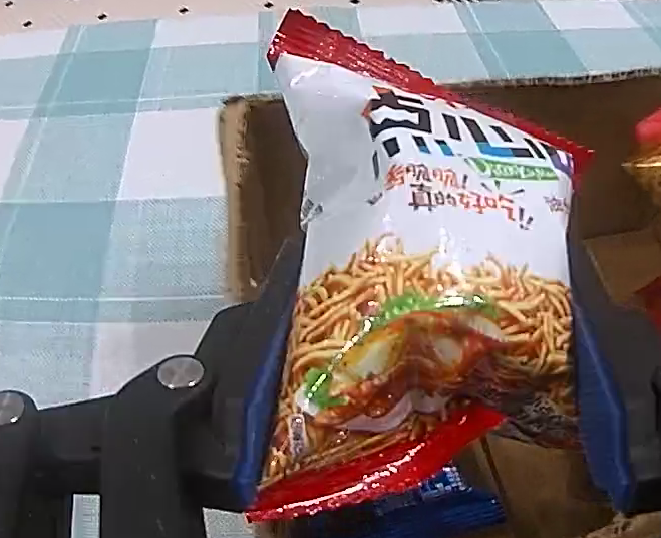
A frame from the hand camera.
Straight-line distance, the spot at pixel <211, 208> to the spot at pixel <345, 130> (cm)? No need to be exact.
26 cm
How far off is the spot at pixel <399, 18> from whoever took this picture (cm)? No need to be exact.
49 cm
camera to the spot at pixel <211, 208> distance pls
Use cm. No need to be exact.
36 cm
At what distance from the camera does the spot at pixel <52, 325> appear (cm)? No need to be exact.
31 cm
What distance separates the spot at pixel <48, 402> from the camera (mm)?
283 mm
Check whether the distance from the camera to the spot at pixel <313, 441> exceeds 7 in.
nope
